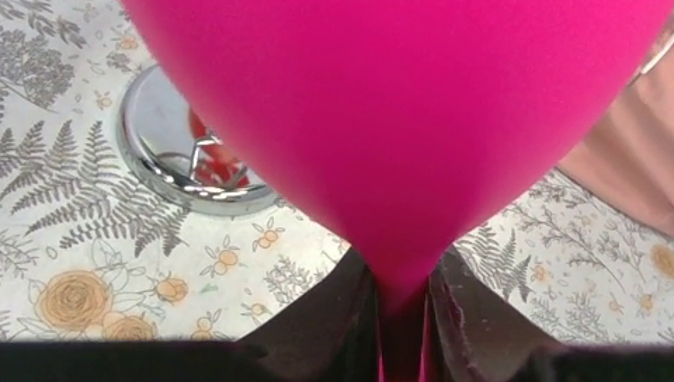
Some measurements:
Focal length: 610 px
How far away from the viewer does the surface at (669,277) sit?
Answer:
57.0cm.
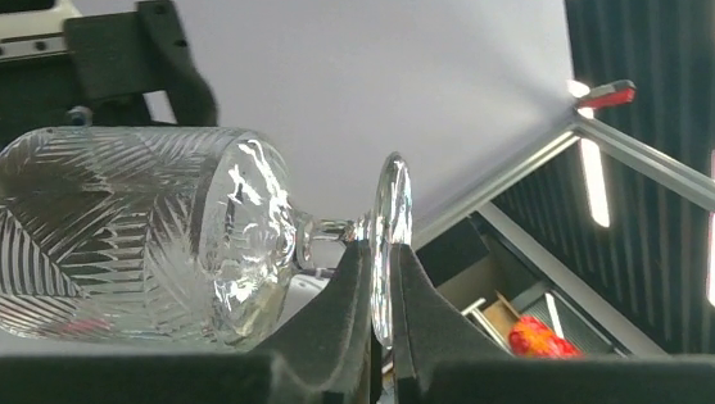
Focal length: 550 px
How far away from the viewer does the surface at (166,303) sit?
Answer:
15.2cm.
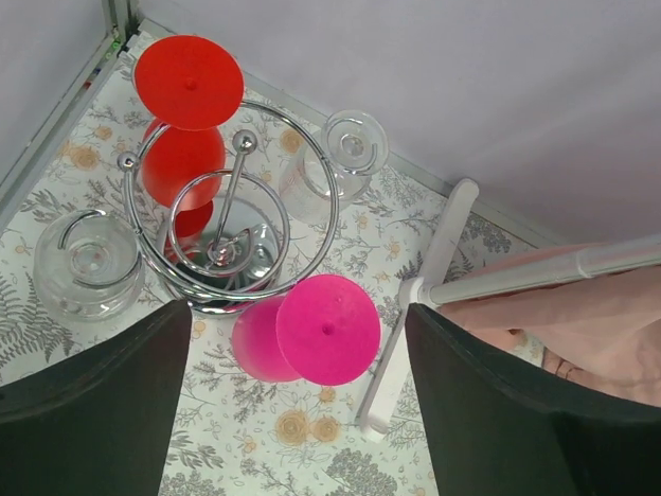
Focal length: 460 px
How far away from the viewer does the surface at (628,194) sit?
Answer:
57.4cm.
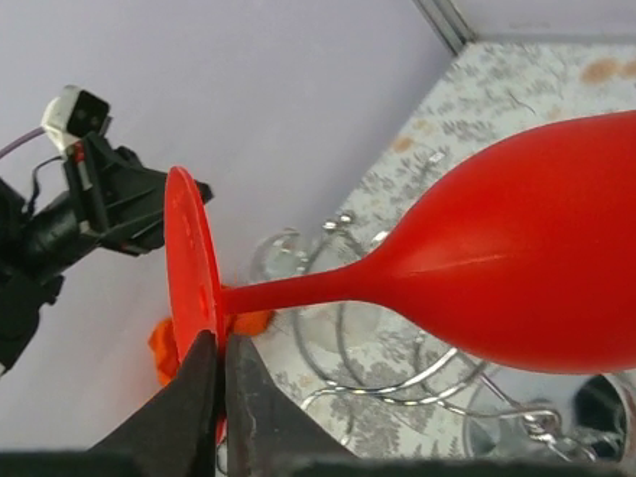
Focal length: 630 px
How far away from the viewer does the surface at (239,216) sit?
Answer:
90.0cm.
